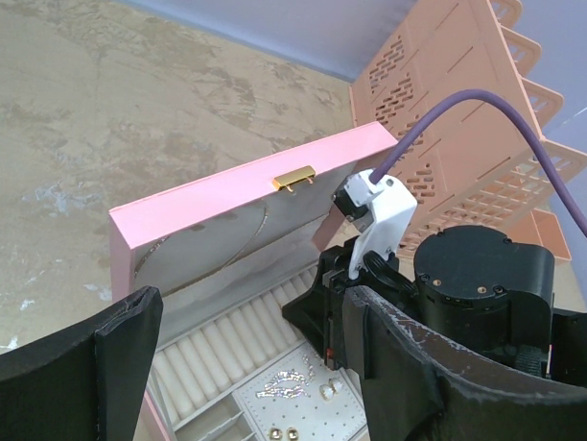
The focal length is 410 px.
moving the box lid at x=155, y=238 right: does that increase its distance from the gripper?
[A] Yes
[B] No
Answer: B
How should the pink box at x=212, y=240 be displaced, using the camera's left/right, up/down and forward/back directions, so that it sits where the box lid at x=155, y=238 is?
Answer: Left by 1.5cm / up by 0.4cm / back by 8.9cm
